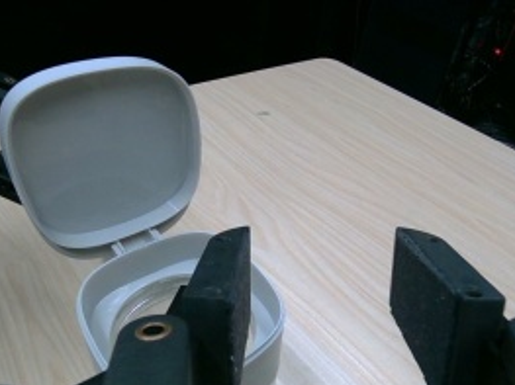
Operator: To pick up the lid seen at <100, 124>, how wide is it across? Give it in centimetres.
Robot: 7.4
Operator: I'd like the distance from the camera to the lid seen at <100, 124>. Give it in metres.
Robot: 0.165
